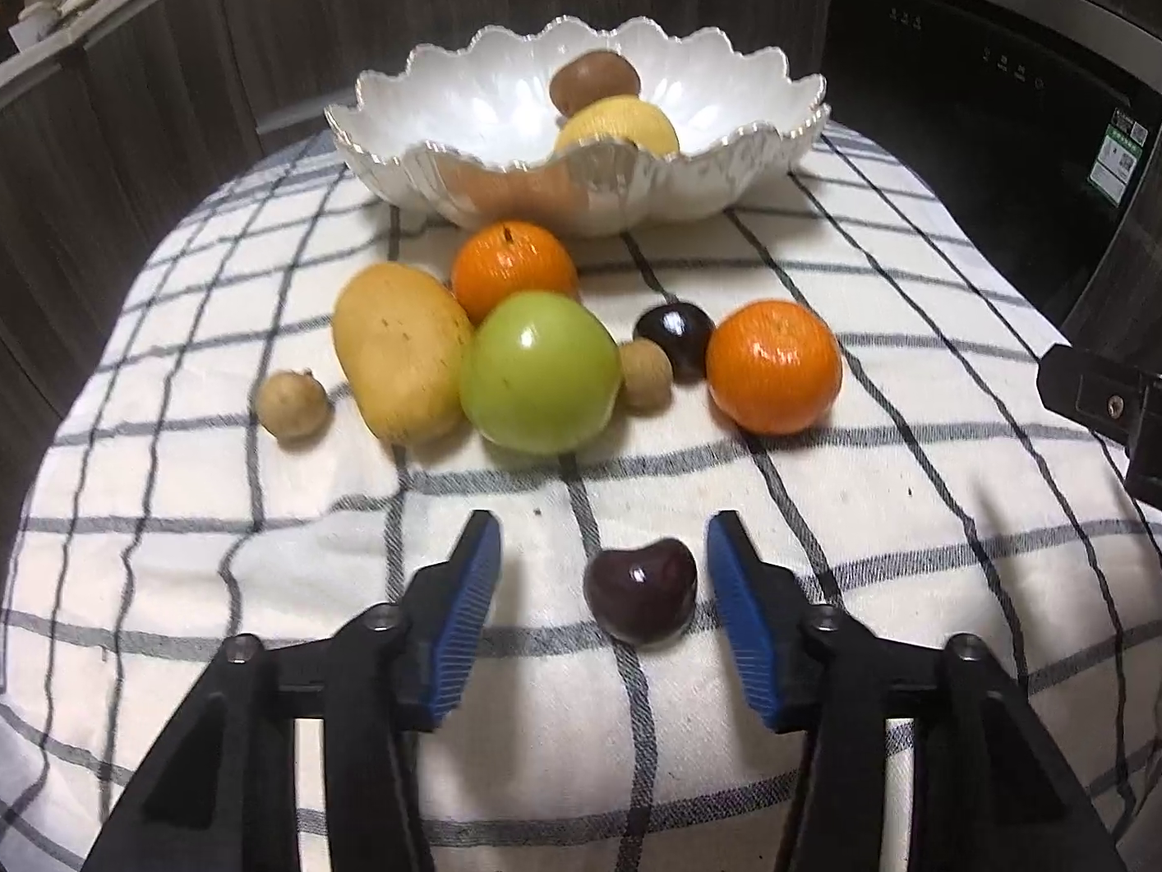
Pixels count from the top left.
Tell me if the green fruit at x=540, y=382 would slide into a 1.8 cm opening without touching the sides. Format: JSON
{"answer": false}

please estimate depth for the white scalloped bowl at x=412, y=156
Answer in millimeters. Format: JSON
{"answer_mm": 167}

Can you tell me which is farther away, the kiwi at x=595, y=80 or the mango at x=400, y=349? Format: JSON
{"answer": "kiwi"}

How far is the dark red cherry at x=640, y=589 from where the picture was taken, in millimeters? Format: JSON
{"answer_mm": 111}

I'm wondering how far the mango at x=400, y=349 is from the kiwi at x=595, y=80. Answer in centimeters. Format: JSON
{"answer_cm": 24.1}

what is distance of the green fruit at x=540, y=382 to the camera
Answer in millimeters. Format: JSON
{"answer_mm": 131}

